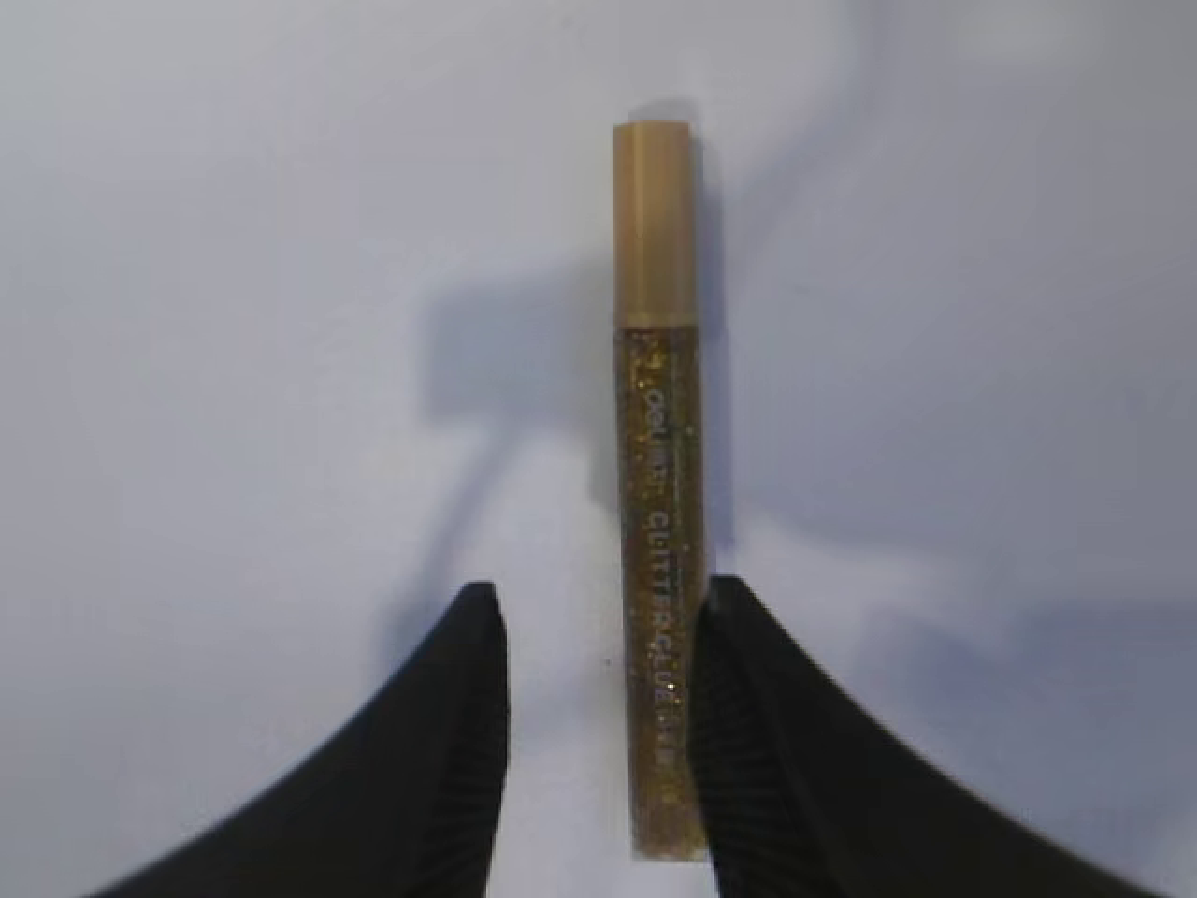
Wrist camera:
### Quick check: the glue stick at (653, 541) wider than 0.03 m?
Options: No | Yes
No

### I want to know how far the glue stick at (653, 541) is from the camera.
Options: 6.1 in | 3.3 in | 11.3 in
6.1 in

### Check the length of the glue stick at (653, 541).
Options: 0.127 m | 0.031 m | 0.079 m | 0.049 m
0.127 m

